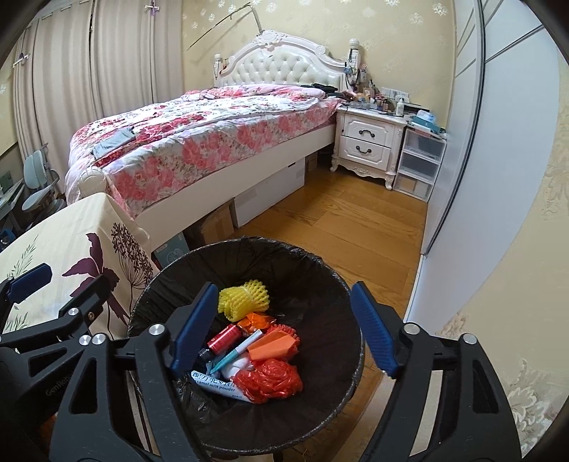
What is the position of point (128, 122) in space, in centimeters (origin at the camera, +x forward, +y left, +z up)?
(106.1, 104.8, 72.1)

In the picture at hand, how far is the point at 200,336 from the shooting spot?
8.1 centimetres

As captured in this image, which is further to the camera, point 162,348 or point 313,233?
point 313,233

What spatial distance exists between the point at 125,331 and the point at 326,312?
256 mm

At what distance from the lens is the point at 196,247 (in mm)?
1019

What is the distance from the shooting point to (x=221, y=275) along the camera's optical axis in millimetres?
320

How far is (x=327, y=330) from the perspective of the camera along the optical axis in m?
0.244

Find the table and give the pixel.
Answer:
[60,241]

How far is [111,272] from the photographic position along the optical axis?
24.0 centimetres

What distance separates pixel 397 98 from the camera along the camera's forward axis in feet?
4.800

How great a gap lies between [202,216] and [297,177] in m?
0.775

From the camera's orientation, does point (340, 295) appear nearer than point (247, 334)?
Yes

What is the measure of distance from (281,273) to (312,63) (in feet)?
6.952

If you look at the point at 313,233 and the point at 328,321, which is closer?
the point at 328,321

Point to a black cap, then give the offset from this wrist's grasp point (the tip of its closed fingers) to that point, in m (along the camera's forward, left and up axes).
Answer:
(206, 355), offset (0.117, 0.108, -0.132)

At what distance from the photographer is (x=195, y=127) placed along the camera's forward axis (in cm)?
72.0

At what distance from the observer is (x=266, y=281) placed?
0.334 m

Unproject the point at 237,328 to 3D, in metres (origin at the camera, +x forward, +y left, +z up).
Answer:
(0.281, 0.067, -0.138)

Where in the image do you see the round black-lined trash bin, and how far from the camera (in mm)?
(320, 269), 275 mm

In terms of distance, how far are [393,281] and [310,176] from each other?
1.075m
